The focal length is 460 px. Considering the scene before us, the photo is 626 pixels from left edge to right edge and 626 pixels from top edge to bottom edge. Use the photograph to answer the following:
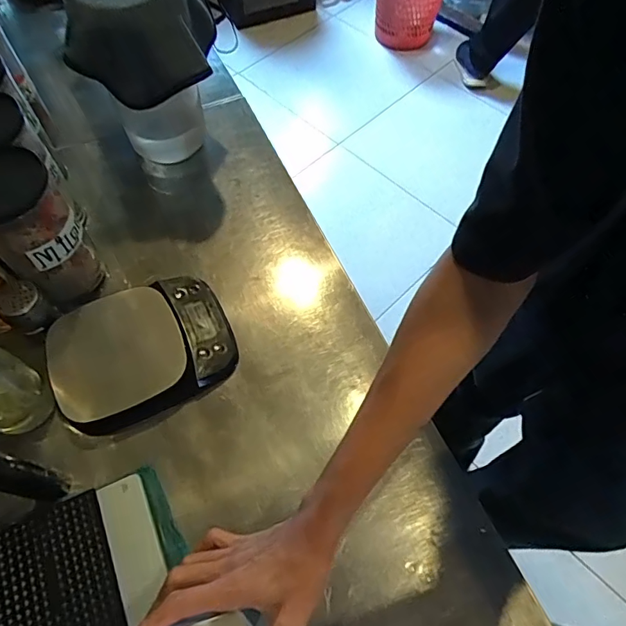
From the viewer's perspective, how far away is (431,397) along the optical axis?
37.3 cm

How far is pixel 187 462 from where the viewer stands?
49.6cm

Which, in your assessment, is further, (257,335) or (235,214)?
(235,214)

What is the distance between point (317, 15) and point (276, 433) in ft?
7.434

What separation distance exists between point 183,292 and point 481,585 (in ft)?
1.462

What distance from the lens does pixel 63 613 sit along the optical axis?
1.340ft

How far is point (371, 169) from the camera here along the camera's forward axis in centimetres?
177.5

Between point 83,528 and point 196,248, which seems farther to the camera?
point 196,248

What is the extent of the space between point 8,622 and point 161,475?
16.7 cm

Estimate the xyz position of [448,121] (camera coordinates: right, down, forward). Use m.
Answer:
(0.559, -0.794, 1.888)

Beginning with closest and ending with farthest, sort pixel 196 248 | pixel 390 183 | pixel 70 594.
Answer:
1. pixel 70 594
2. pixel 196 248
3. pixel 390 183

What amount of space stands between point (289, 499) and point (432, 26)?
7.285 feet

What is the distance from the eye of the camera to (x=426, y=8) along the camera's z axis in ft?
6.343

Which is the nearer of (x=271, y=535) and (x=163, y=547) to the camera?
(x=271, y=535)

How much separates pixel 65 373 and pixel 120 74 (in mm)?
348

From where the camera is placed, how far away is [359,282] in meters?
1.492

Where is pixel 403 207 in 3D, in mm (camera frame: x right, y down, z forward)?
(328, -386, 1668)

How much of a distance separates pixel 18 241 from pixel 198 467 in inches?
11.68

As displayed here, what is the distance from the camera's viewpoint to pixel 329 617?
0.439m

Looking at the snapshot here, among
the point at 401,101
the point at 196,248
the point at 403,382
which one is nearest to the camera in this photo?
the point at 403,382

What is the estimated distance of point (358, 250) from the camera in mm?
1556

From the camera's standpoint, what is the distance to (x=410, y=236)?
1571 mm

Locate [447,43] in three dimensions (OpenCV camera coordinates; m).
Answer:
(0.622, -1.252, 2.105)
